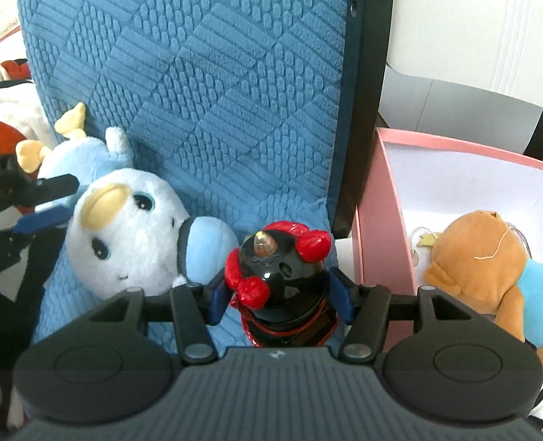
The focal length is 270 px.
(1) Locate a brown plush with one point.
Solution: x=485, y=264
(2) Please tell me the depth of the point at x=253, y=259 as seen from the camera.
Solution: About 0.116 m
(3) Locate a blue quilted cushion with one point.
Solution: x=208, y=93
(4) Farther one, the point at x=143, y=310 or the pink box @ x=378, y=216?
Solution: The pink box @ x=378, y=216
